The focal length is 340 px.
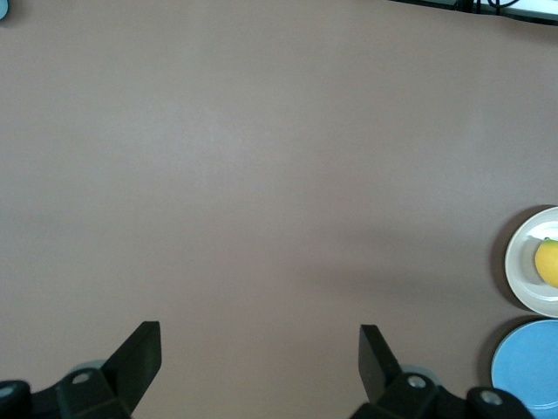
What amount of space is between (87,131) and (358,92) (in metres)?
0.501

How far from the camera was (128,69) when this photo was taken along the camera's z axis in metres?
0.610

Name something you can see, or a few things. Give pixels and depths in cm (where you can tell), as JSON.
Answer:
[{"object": "lemon", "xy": [547, 262]}, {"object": "beige plate", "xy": [526, 262], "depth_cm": 59.8}]

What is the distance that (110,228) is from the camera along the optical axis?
63.2cm

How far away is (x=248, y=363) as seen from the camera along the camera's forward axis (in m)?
0.643

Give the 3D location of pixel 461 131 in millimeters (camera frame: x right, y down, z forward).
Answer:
(321, -146, 598)

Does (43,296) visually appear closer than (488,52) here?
No

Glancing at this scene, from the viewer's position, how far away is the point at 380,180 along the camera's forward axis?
0.609 m

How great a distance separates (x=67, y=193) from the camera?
2.068ft

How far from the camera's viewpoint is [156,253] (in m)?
0.633

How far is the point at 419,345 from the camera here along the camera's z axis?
62.9 cm

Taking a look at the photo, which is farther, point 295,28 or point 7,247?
point 7,247

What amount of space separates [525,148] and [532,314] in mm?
304

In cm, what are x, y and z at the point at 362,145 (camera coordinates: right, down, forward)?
(14.4, -12.2, 60.6)

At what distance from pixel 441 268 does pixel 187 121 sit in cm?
53.5

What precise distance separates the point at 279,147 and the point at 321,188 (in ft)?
0.347

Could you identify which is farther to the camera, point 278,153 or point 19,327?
point 19,327

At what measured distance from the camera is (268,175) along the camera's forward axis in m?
0.615
